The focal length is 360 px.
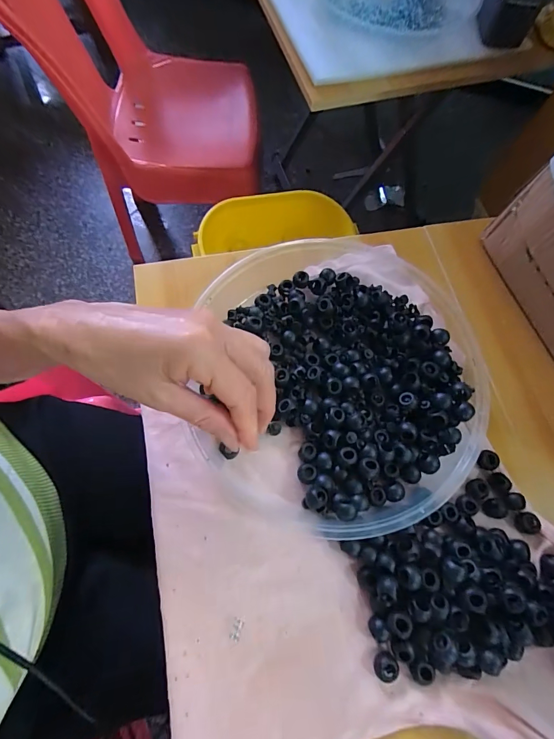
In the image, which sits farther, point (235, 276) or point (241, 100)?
point (241, 100)

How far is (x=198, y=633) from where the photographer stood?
24.3 cm

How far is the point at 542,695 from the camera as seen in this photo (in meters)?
0.24

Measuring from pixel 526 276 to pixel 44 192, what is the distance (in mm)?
1164

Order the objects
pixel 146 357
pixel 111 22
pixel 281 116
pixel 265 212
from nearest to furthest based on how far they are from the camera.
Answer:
pixel 146 357 < pixel 265 212 < pixel 111 22 < pixel 281 116

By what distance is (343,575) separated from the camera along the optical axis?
260 millimetres

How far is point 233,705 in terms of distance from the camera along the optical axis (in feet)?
0.76

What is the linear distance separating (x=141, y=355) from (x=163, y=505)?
130 mm

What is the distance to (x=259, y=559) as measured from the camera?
26.0 cm

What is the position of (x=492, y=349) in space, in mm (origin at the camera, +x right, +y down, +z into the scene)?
(210, -19, 351)

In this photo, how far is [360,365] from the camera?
0.988 ft

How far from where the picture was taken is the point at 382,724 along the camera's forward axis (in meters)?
0.23

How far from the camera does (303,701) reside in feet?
0.76

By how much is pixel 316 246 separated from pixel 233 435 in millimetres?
184

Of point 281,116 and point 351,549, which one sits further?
point 281,116

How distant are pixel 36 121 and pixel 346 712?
148.4cm

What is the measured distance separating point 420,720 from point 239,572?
144 millimetres

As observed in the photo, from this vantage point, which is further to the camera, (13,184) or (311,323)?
(13,184)

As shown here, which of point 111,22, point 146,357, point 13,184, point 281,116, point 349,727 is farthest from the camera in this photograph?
point 281,116

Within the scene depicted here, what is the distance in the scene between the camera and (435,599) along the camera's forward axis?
0.24m

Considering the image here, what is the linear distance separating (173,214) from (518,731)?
3.761 ft

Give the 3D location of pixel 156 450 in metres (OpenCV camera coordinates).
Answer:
(-0.095, 0.064, 0.282)

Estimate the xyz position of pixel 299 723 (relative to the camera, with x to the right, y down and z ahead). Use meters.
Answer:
(0.014, 0.224, 0.228)
